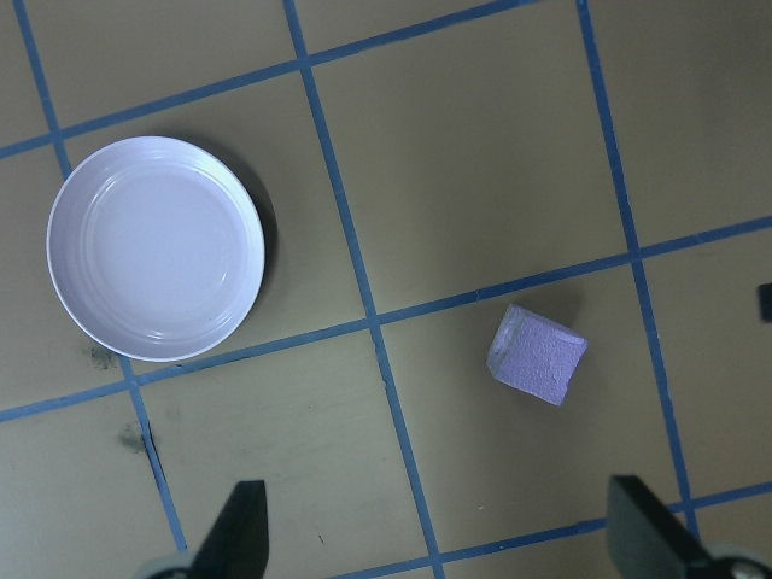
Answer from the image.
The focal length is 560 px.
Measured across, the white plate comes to 8 in.
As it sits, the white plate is 1 in tall.
